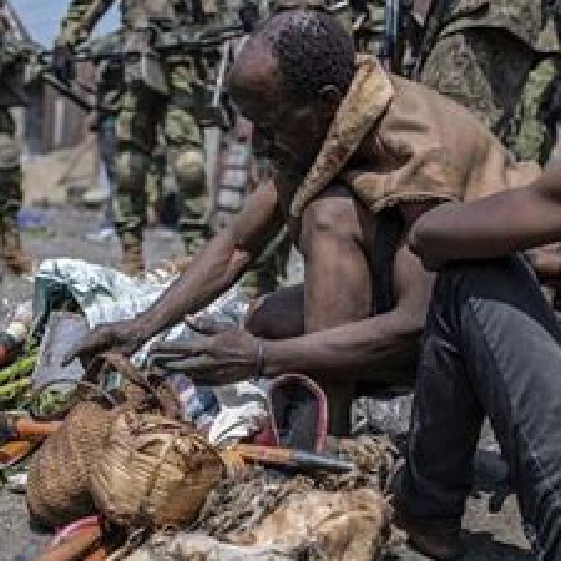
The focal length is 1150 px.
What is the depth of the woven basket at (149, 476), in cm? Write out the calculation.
Edges: (90, 468), (225, 468)
True size ≈ 28.9 cm
Size in pixels = 225 - 90 = 135 px
Depth = focal length · true size / size in pixels = 1150 · 28.9 / 135 = 246.2 cm
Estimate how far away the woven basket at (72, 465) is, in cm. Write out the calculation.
Edges: (79, 402), (53, 530)
True size ≈ 30.9 cm
Size in pixels = √((79 - 53)² + (530 - 402)²) = 131 px
Depth = focal length · true size / size in pixels = 1150 · 30.9 / 131 = 271.3 cm
